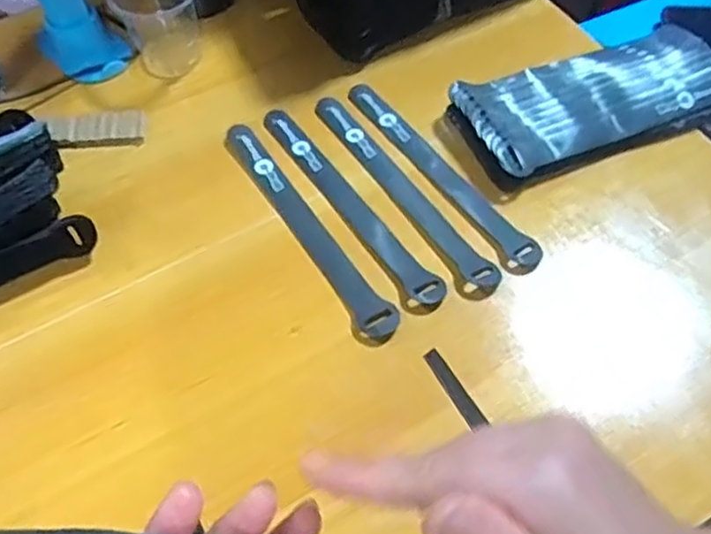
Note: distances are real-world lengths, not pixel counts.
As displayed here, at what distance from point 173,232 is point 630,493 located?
342 mm

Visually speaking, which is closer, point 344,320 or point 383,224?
point 344,320

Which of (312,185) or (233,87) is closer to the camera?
(312,185)

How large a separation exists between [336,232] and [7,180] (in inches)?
8.60

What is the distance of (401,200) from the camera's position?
0.49 meters

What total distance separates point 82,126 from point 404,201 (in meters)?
0.26

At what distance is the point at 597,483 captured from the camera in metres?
0.22

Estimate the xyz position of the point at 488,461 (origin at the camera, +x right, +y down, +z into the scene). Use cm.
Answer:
(4.3, 6.2, 22.2)

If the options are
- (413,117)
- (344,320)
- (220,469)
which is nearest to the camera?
(220,469)

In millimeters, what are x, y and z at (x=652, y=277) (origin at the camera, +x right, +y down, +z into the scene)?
(197, 7, 452)

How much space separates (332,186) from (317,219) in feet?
0.10

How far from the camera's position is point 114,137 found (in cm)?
53.5

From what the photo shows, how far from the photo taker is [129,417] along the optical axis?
0.41 metres

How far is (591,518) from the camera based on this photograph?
208mm

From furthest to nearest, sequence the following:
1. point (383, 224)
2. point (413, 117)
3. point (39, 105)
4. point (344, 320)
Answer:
point (413, 117)
point (39, 105)
point (383, 224)
point (344, 320)

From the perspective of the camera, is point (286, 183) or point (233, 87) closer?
point (286, 183)

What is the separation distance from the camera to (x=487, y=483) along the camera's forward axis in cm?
21.3

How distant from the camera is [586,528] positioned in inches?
8.14

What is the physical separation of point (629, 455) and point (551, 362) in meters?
0.07

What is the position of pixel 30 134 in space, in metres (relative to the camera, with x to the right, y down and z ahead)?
(-0.219, -0.089, 0.478)

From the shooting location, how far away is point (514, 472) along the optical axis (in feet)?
0.71

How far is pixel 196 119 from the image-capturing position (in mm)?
546

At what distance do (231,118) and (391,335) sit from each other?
0.753 ft
